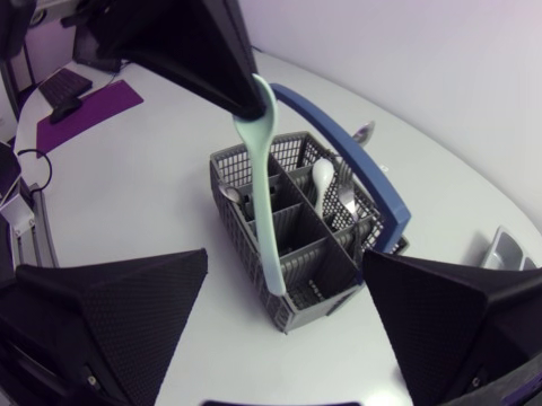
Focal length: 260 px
Question: Depth reading at the spot at (146, 284)? Give it in m. Round it.
Answer: 0.06 metres.

Question: For the log: distance between the white spoon at pixel (323, 174) and the spot at (343, 259)? Give it in m. Round it.
Answer: 0.12 metres.

Question: Compare the depth of the white spoon at pixel (323, 174) and the spot at (169, 142); which is closer to the camera?
Answer: The white spoon at pixel (323, 174).

Question: Distance of the spot at (233, 229) from the lens? Give it in m. Round it.
Answer: 0.31 metres.

Question: Checking: how far is the spot at (343, 259) from my camera right now? Give it in m. Round it.
Answer: 0.24 metres.

Question: Compare the spot at (224, 50) with the spot at (70, 214): which one is closer to the camera?
Answer: The spot at (224, 50).

